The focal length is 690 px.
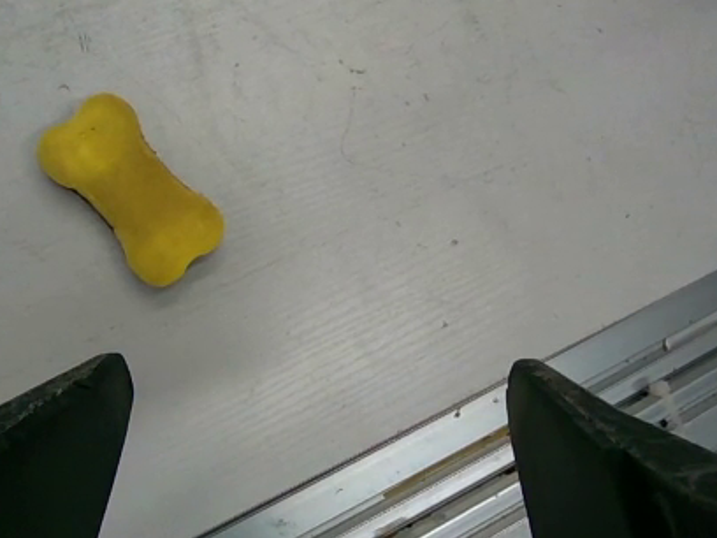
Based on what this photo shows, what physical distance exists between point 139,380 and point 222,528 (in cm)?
7.4

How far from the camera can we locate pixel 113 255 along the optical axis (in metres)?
0.28

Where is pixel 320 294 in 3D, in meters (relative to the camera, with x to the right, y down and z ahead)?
(-0.017, 0.011, 0.300)

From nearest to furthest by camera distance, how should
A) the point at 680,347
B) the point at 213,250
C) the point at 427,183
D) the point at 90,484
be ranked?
the point at 90,484
the point at 213,250
the point at 427,183
the point at 680,347

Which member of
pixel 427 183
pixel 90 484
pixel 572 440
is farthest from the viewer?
pixel 427 183

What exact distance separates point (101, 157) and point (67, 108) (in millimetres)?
32

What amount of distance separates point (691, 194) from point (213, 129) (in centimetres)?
23.8

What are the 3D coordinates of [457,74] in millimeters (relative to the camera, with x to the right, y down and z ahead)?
(45, -87, 315)

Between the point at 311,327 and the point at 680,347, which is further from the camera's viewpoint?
the point at 680,347

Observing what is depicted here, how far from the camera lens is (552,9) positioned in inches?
12.90

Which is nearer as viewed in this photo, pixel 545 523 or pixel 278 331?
pixel 545 523

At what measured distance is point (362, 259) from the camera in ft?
1.00

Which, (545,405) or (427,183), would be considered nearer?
(545,405)

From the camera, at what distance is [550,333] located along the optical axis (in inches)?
13.07

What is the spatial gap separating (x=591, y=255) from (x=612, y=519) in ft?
0.86

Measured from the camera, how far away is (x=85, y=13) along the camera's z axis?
271 mm

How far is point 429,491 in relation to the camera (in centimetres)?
32.2

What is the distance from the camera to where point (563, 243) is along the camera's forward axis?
1.090ft

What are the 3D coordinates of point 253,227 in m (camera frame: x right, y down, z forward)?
(-0.044, -0.017, 0.292)

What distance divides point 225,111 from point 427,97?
0.09 metres

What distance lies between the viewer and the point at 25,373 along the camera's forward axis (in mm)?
268

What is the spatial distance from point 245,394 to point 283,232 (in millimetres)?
71

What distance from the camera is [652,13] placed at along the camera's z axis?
0.34 metres
